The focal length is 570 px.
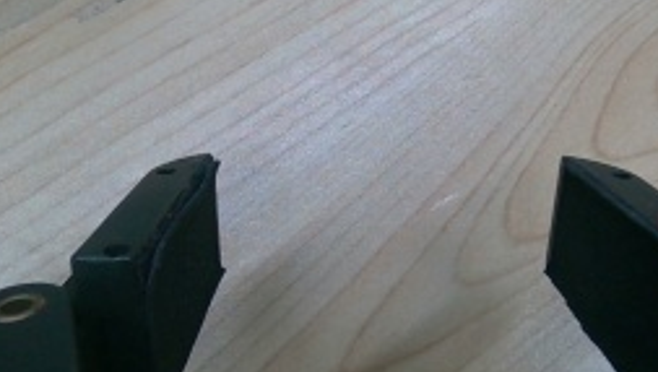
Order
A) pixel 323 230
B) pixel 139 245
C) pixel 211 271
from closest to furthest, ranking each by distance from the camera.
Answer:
pixel 139 245, pixel 211 271, pixel 323 230

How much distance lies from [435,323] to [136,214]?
0.221 feet

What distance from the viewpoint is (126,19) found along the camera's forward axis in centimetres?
14.2

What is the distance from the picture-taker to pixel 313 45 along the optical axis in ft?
0.455

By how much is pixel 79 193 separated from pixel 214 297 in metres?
0.040

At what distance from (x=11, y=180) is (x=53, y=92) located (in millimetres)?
23

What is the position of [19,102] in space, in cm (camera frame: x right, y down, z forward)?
(-7.4, -2.0, 13.5)

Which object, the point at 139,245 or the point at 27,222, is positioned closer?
the point at 139,245

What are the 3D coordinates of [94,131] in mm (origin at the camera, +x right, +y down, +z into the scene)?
(-55, -13, 132)

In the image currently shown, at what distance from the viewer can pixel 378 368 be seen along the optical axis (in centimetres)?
11.4

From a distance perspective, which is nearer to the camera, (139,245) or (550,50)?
(139,245)

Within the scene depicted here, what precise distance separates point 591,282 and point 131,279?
67 millimetres

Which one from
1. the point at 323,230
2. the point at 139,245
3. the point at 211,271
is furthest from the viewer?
the point at 323,230

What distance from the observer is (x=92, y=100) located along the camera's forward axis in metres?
0.135

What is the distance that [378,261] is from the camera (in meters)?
0.121

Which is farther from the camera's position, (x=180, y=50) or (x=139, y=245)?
(x=180, y=50)

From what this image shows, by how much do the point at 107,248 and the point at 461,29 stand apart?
0.104 meters

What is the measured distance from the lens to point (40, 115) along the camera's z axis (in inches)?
5.25

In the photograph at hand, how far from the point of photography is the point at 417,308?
4.63 inches

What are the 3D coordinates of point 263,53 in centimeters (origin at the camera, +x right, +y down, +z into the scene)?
(-1.6, -3.3, 13.8)

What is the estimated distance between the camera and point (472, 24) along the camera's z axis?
14.0 cm

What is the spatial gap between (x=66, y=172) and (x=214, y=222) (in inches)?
2.13

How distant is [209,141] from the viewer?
5.15 inches
